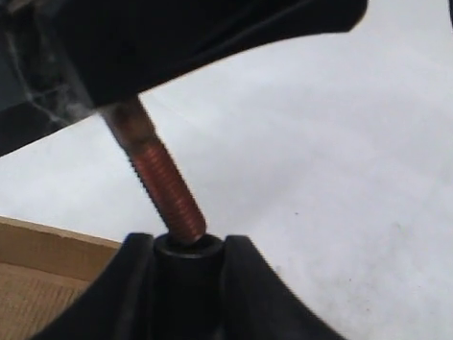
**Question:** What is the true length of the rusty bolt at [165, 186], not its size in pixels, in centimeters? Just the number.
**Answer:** 3.5

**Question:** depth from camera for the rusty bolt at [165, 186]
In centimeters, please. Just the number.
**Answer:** 10.2

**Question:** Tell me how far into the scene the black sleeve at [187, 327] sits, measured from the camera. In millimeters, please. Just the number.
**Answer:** 105

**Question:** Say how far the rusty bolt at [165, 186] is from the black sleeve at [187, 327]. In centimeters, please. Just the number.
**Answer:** 3.2

